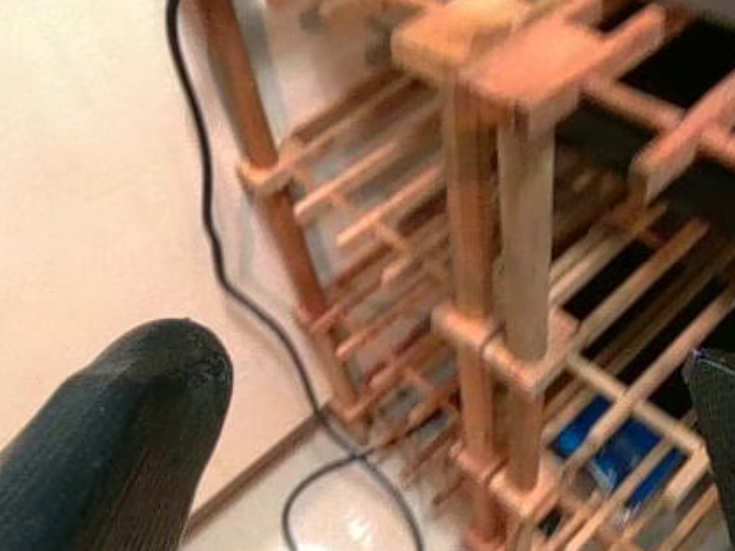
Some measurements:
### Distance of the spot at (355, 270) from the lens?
~609 millimeters.

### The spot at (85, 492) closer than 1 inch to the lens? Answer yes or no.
No.

